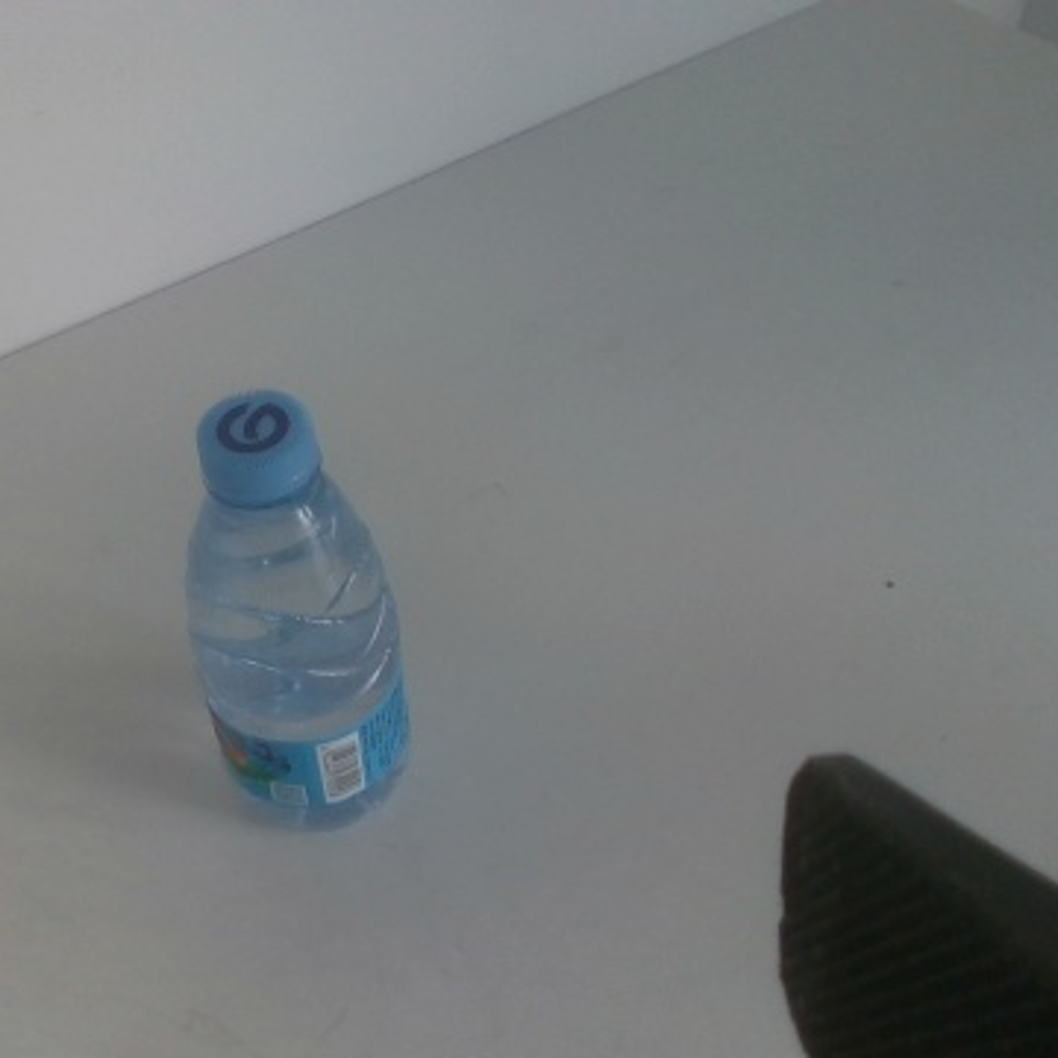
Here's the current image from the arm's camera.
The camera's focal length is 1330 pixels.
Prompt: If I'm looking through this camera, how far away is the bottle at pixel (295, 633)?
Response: 0.382 metres

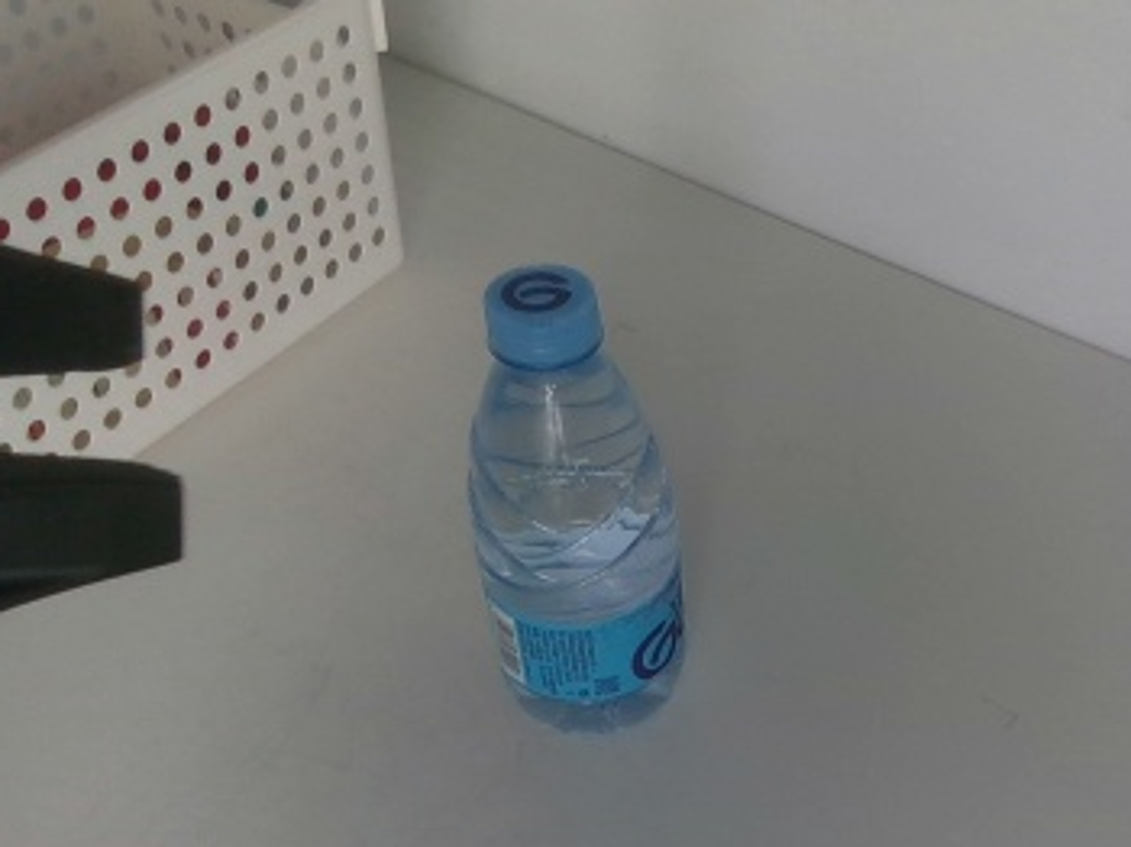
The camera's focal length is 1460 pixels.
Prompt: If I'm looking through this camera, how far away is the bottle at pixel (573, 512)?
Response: 0.444 metres

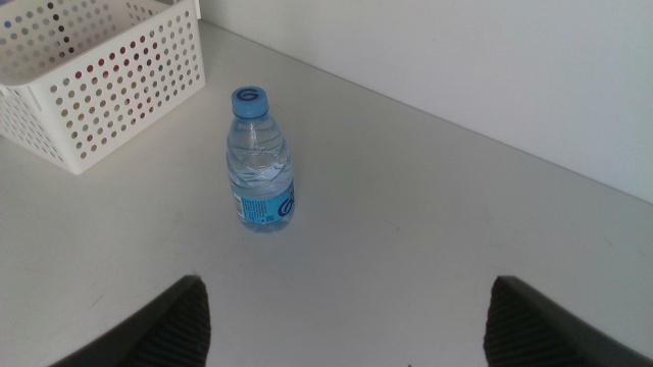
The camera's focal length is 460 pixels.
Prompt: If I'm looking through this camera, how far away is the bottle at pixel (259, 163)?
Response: 0.442 metres

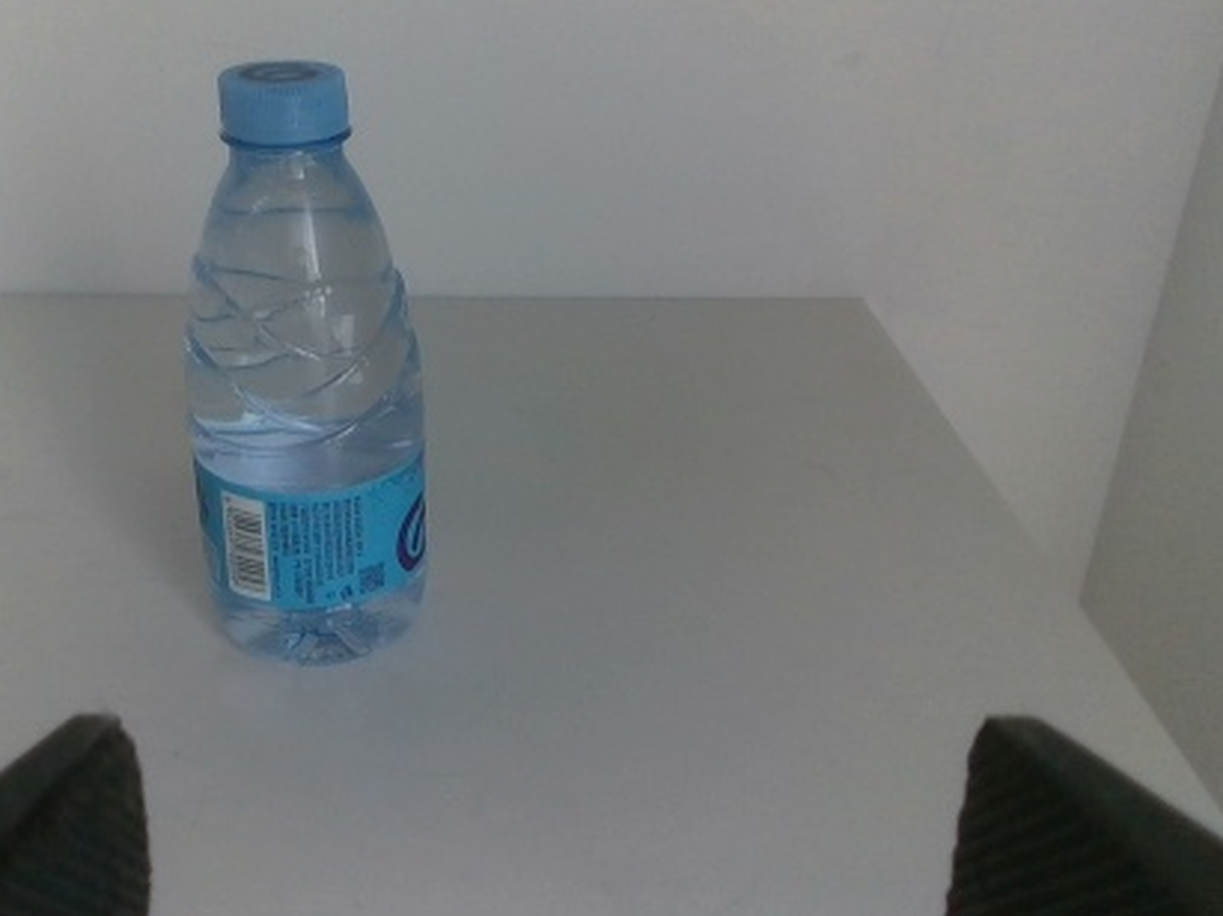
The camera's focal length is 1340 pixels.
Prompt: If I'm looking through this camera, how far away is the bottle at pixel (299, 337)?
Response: 0.350 metres

